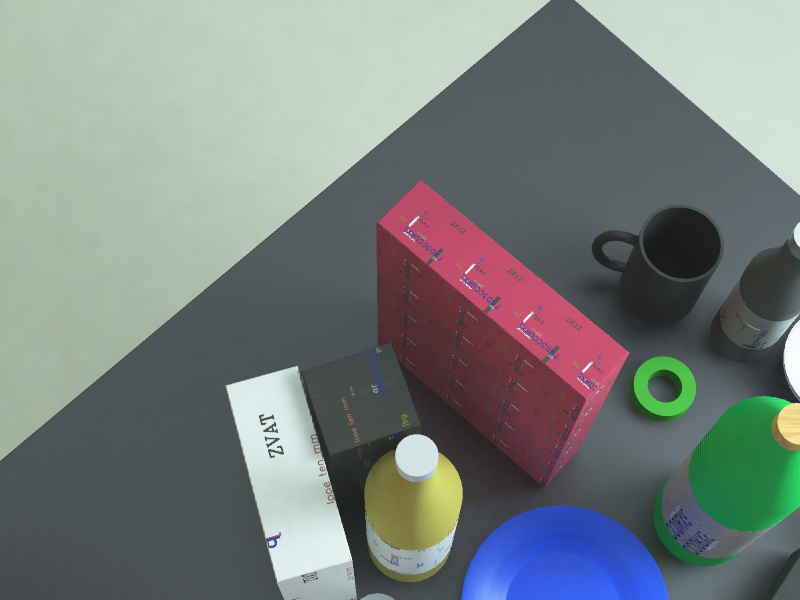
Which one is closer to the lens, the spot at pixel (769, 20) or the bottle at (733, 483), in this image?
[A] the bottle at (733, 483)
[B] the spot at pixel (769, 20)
[A]
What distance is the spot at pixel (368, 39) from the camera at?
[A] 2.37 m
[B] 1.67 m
[A]
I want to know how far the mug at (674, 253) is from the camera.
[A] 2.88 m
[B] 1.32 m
[B]
